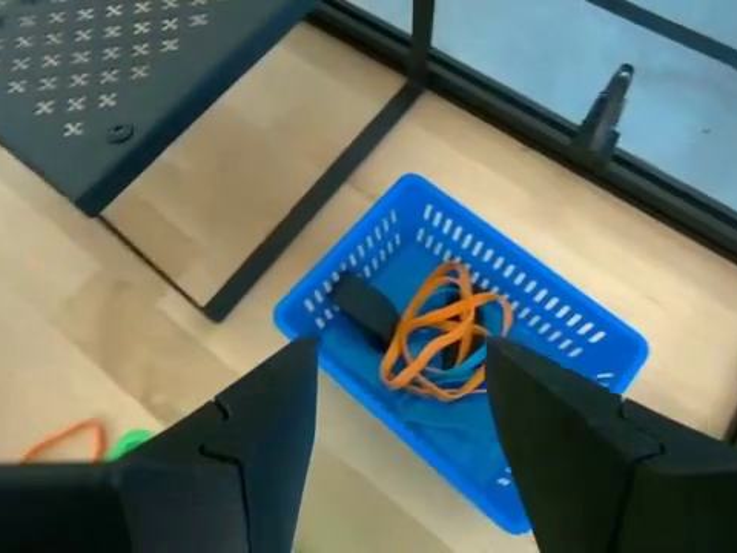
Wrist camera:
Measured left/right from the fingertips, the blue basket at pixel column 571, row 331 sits 102 mm right.
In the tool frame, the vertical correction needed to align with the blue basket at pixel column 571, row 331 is 67 mm down.
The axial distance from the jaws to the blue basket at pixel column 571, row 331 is 146 mm.
